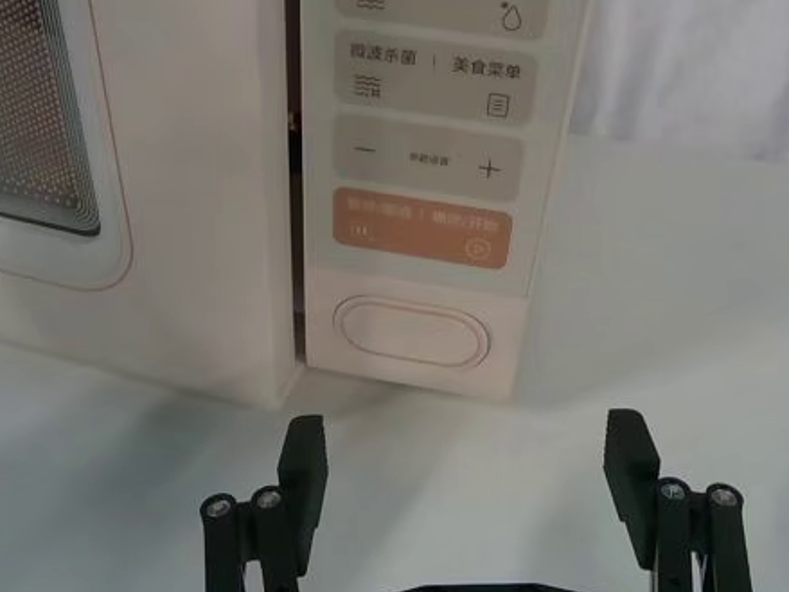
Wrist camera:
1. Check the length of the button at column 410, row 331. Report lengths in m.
0.057 m.
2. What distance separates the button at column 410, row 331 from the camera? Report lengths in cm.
26.1 cm.
